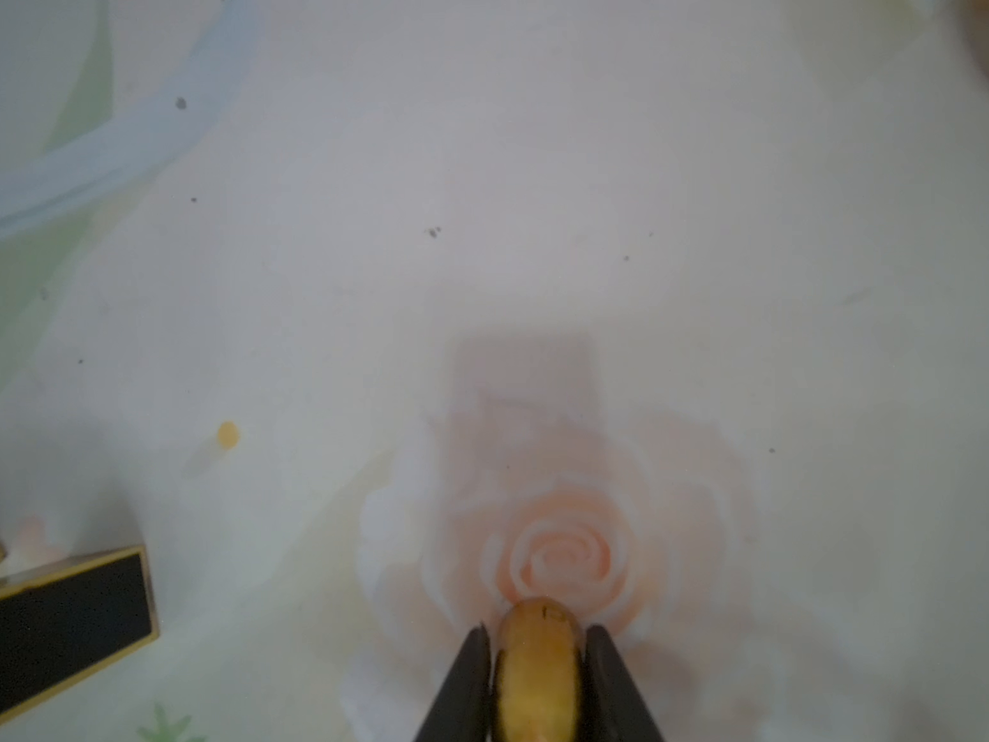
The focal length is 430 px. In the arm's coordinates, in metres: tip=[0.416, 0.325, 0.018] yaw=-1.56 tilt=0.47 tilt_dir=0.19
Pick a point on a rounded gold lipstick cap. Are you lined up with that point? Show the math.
Rounded gold lipstick cap: pixel (538, 670)
Going straight down, the gripper lands at: (538, 645)
Gap right in the image ≈ 0.002 m
Gap up in the image ≈ 0.006 m (measured parallel to the ground, though from here the point appears below the landing spot)
Image right, in the arm's axes = (cos(yaw), sin(yaw)) = (cos(-1.56), sin(-1.56)) = (0.011, -1.000)
Image up, in the arm's axes = (-sin(yaw), cos(yaw)) = (1.000, 0.011)
Move = gap right * image right + gap up * image up = 0.002 * (0.011, -1.000) + 0.006 * (1.000, 0.011) = (0.006, -0.002) m
Target = tip + move = (0.416, 0.325) + (0.006, -0.002) = (0.422, 0.323) m
Length of the move = sqrt(0.006^2 + (-0.002)^2) = 0.006 m
Lined up (within 0.02 m)? 0.006 < 0.02, so yes
